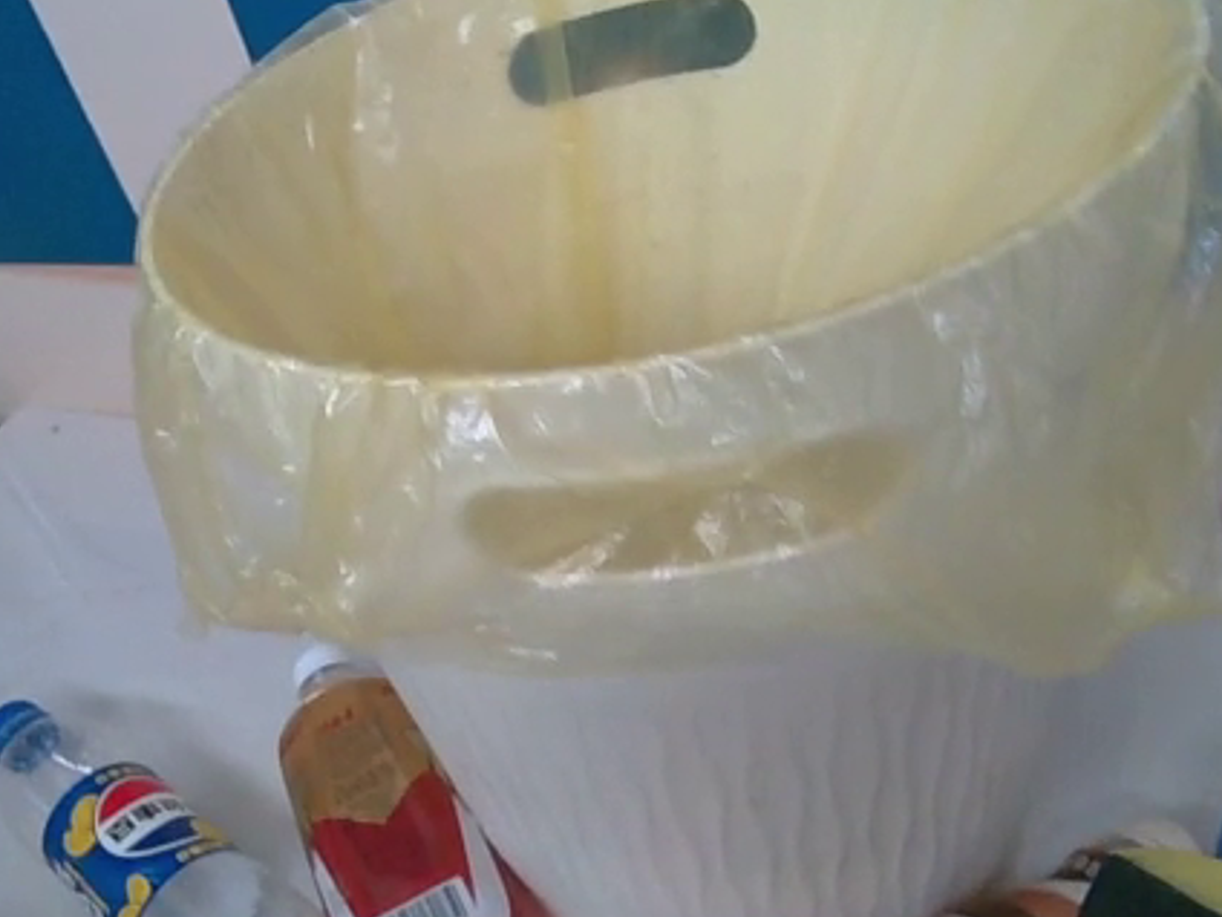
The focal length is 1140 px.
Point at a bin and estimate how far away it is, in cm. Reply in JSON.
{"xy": [745, 537], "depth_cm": 21.8}
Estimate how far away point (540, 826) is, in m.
0.339
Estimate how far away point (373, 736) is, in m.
0.453
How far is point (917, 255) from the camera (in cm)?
39.2
